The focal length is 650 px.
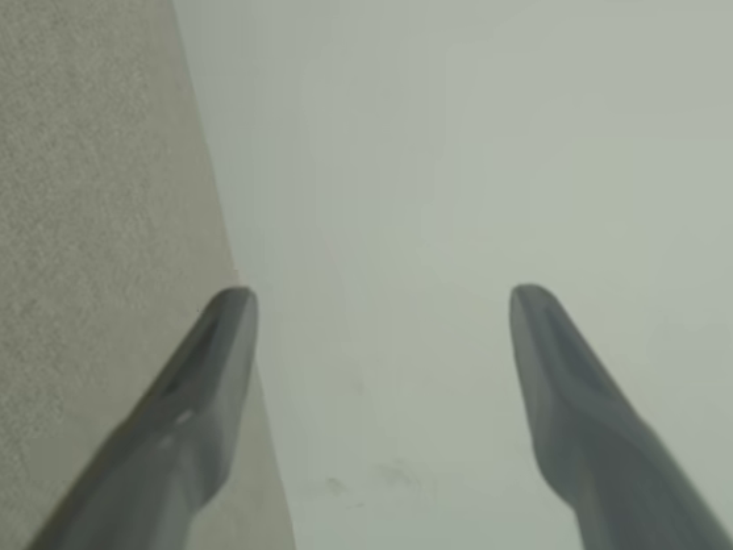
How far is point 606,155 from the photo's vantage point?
0.614 meters

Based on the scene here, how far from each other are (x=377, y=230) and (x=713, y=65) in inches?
14.06

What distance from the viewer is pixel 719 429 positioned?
833 millimetres

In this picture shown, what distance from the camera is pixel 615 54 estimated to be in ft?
1.819

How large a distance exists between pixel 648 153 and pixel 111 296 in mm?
523

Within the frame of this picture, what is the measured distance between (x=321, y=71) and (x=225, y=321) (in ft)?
1.730

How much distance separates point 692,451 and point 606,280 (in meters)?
0.340

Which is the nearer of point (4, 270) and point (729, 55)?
point (4, 270)

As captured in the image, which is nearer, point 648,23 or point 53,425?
point 53,425

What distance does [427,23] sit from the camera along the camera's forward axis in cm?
55.1

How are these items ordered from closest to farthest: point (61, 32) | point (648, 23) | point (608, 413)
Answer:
1. point (608, 413)
2. point (61, 32)
3. point (648, 23)

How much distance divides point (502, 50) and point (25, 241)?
0.454 m

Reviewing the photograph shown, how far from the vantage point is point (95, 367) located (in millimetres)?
260

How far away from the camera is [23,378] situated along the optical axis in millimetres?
217

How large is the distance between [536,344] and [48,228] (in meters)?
0.195

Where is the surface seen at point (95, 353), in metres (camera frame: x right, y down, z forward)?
(-0.107, 0.031, 0.260)

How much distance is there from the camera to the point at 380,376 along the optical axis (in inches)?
31.98

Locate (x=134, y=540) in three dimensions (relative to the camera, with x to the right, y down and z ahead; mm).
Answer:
(-23, 26, 65)

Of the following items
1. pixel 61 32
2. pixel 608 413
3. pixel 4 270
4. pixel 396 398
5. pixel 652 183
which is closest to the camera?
pixel 608 413

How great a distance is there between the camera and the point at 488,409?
83.8cm

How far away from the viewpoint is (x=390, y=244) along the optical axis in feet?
2.267

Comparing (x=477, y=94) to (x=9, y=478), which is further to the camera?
(x=477, y=94)

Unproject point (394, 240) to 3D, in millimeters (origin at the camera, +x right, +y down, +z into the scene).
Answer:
(29, -37, 688)
